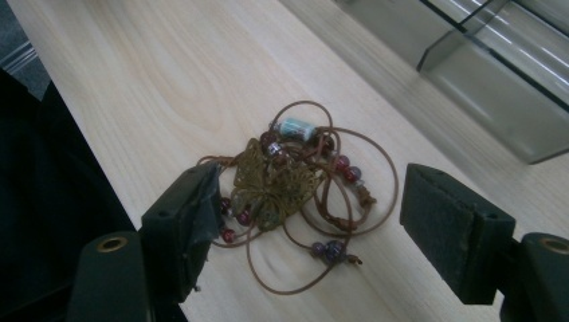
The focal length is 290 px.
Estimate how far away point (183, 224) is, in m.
0.069
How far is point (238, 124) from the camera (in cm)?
15.3
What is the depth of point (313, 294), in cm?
12.5
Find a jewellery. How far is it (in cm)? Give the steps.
Pixel: (291, 164)
Opposite edges: (261, 135), (340, 262)
Apparent size = sqrt((340 - 261)**2 + (262 - 135)**2) = 150 px
True size ~ 6.7 cm
Distance = focal length * true size / apparent size = 290 * 6.7 / 150 = 13.0 cm
